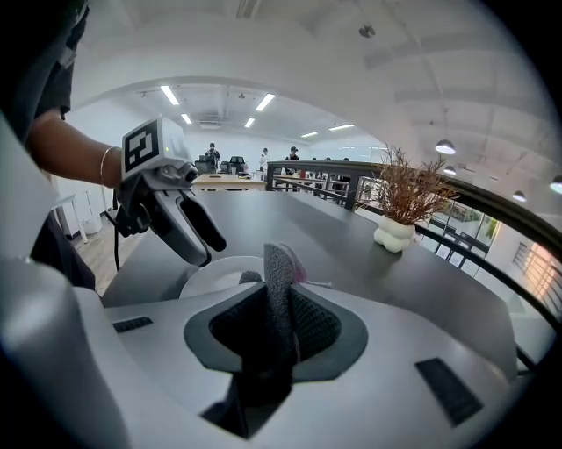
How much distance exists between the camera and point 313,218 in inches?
18.70

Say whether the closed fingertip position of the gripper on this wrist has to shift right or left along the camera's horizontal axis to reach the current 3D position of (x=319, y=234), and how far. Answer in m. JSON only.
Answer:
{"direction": "right", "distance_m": 0.122}

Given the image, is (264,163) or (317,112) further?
(264,163)

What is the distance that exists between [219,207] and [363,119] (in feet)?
11.674

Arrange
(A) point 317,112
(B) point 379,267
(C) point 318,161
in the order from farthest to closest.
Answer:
1. (A) point 317,112
2. (C) point 318,161
3. (B) point 379,267

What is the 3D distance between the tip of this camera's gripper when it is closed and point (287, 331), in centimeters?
4.3

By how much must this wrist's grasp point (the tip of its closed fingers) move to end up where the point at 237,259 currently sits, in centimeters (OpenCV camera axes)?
(-6.1, 1.2, 10.7)

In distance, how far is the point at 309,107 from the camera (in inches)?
139.60

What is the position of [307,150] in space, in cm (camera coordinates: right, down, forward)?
(138.9, -328.4, 572.2)

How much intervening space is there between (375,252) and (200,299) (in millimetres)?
377

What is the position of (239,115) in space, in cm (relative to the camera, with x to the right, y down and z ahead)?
(-160.0, -435.1, 453.1)

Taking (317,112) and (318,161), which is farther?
(317,112)

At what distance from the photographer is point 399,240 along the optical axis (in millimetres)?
272

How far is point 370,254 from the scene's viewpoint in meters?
0.281

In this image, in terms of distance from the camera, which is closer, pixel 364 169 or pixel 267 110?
pixel 364 169

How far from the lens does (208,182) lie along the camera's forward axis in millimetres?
1240

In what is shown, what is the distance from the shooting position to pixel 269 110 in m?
4.015

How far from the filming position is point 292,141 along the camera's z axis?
562.0 centimetres

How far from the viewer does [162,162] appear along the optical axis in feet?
0.382

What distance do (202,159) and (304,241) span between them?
3512mm

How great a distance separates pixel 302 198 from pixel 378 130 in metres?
3.681

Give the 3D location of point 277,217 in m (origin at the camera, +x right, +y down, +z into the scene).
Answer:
(-0.004, -0.012, 0.457)

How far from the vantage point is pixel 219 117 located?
185.63 inches

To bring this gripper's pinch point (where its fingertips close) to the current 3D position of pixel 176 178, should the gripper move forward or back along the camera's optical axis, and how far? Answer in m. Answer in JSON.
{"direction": "forward", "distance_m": 0.043}

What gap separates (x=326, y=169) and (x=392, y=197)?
27.93 inches

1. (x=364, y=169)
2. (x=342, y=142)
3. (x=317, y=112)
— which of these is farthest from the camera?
(x=342, y=142)

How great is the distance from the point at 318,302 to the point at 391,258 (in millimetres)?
331
